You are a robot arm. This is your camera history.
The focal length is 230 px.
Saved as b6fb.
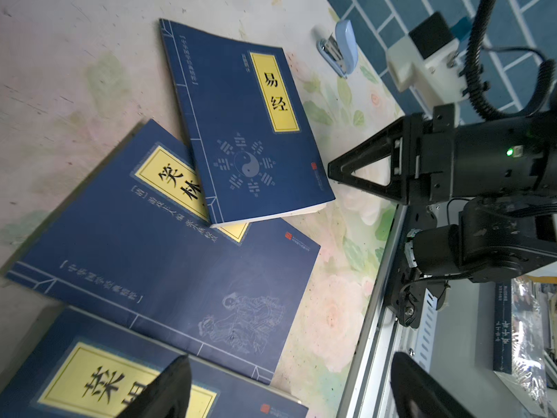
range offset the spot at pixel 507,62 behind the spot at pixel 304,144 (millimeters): 137
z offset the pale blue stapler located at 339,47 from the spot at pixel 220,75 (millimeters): 102
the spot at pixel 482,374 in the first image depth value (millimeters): 376
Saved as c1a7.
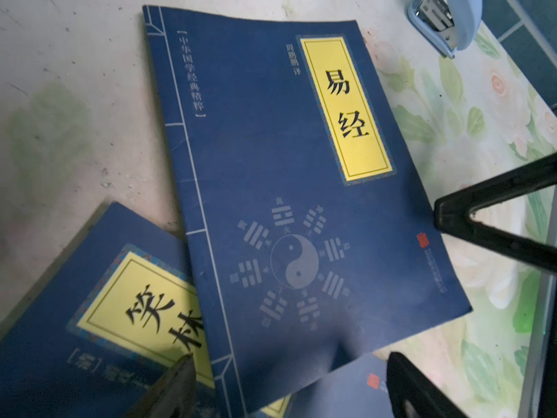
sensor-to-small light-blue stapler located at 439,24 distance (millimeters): 216
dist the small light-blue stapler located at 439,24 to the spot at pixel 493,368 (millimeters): 271
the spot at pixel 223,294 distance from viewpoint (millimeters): 96
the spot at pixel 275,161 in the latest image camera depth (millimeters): 123
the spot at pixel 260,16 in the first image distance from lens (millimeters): 315
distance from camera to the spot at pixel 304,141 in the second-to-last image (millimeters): 257
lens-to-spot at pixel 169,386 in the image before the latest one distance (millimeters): 73
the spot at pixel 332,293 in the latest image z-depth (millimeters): 109
